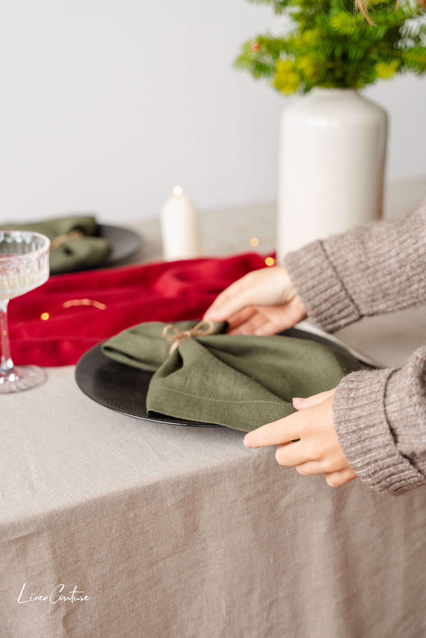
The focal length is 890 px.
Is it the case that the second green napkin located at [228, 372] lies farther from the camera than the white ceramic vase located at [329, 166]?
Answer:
No
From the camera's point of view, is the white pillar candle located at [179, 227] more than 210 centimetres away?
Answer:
No
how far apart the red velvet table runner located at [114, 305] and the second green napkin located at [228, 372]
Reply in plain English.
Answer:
Just about 27.2 centimetres.
